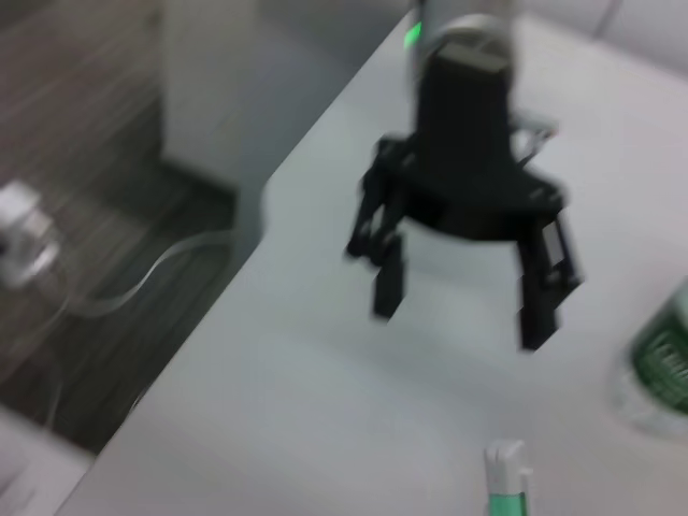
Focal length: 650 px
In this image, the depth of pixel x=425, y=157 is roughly 30.6 cm.
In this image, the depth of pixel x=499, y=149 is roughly 31.5 cm.
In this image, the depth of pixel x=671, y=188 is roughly 58.9 cm.
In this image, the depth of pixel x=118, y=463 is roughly 32.5 cm.
